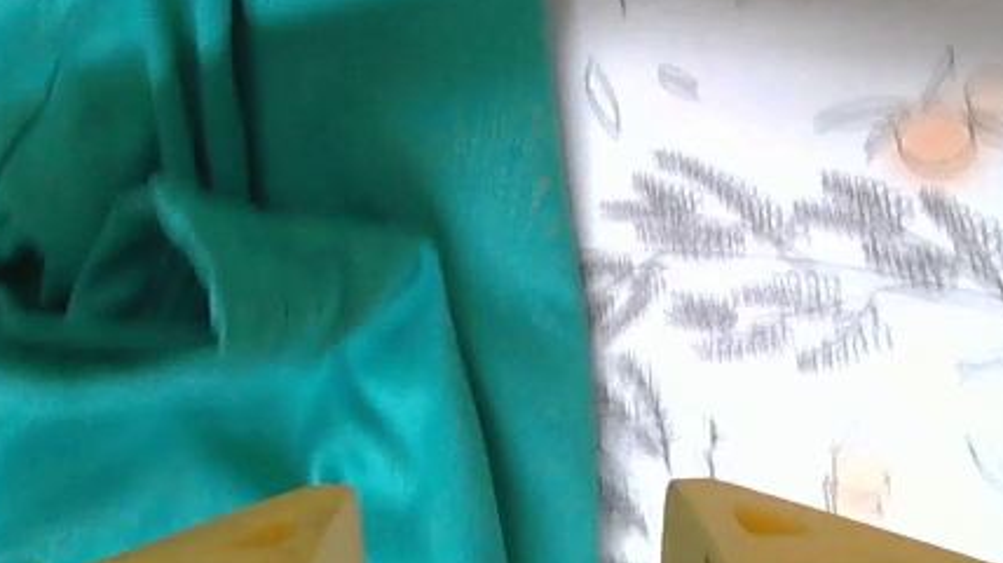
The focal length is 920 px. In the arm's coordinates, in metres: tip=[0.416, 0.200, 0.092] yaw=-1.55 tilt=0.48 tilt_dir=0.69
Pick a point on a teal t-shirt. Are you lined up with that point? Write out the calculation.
Teal t-shirt: at (427, 390)
Going straight down, the gripper lands at: (638, 340)
Offset right in the image ≈ -0.034 m
Offset up in the image ≈ -0.006 m
Image right, in the arm's axes = (cos(yaw), sin(yaw)) = (cos(-1.55), sin(-1.55)) = (0.021, -1.000)
Image up, in the arm's axes = (-sin(yaw), cos(yaw)) = (1.000, 0.021)
Move = offset right × image right + offset up × image up = -0.034 × (0.021, -1.000) + (-0.006) × (1.000, 0.021) = (-0.007, 0.034) m
Target = tip + move = (0.416, 0.200) + (-0.007, 0.034) = (0.409, 0.234) m
Distance to move = √((-0.007)² + 0.034²) = 0.035 m
Lined up (within 0.02 m)? 0.035 ≥ 0.02, so no
